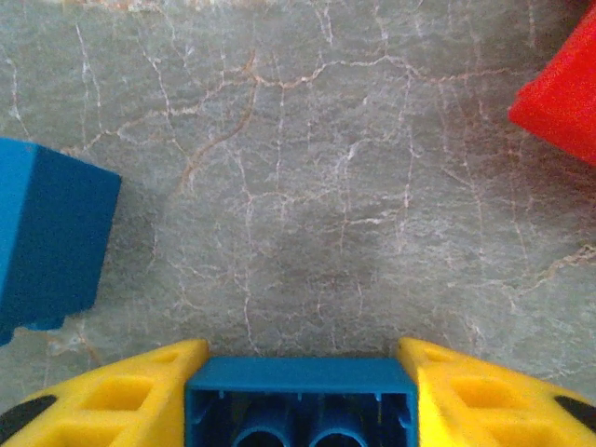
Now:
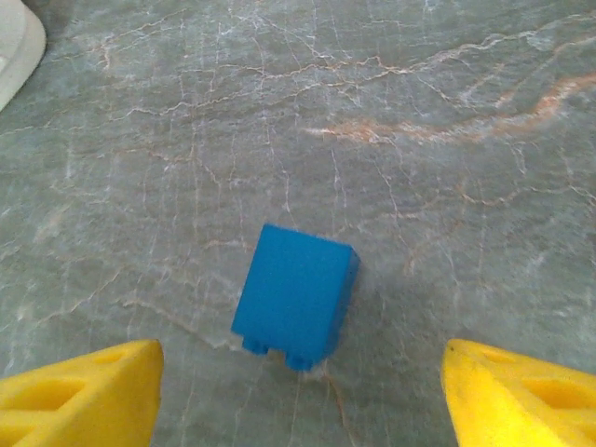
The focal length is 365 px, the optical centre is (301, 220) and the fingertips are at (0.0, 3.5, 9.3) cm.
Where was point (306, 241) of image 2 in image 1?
out of view
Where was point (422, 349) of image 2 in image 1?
[207, 289]
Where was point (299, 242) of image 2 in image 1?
out of view
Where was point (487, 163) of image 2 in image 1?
[285, 31]
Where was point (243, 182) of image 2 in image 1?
out of view
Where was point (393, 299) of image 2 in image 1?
[168, 227]
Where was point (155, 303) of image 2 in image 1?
out of view
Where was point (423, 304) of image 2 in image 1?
[206, 230]
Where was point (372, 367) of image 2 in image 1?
[144, 321]
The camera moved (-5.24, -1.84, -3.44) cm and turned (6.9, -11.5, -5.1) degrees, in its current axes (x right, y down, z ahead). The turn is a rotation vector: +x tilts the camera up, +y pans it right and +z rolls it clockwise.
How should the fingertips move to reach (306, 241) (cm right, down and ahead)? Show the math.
Same point in image 1: out of view, so can't triangulate
Depth by eye ~ 12.1 cm
Right of the camera = (x - centre x) * depth / focal length = (306 - 301) * 12.1 / 365 = 0.2 cm
Down from the camera = (y - centre y) * depth / focal length = (241 - 220) * 12.1 / 365 = 0.7 cm
Offset = (right, down, depth) - fingertips = (0.2, 0.7, 12.1) - (0.0, 3.5, 9.3) = (0.2, -2.8, 2.8) cm
Would closing now pinch that exact spot? no
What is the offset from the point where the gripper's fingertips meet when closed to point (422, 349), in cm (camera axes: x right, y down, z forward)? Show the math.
Same point in image 1: (207, 289)
Lens distortion: small
Without the rotation = (207, 289) rotated by (-6.9, 11.5, 5.1) degrees = (273, 327)
Parallax in x = 273 - 422 = -149 px
Pixels from centre = 273 - 301 = -28 px
Depth = (focal length * move right - pixels from centre * move ahead) / parallax = (365 * (-5.24) - (-28) * (-3.44)) / (-149) = (-1912.6 - 96.32) / (-149) = -2008.92 / (-149) = 13.5 cm
Right of the camera = (x - centre x) * depth / focal length = (422 - 301) * 13.5 / 365 = 4.5 cm
Down from the camera = (y - centre y) * depth / focal length = (349 - 220) * 13.5 / 365 = 4.8 cm
Offset = (right, down, depth) - fingertips = (4.5, 4.8, 13.5) - (0.0, 3.5, 9.3) = (4.5, 1.3, 4.2) cm
Would closing now pinch that exact spot? no
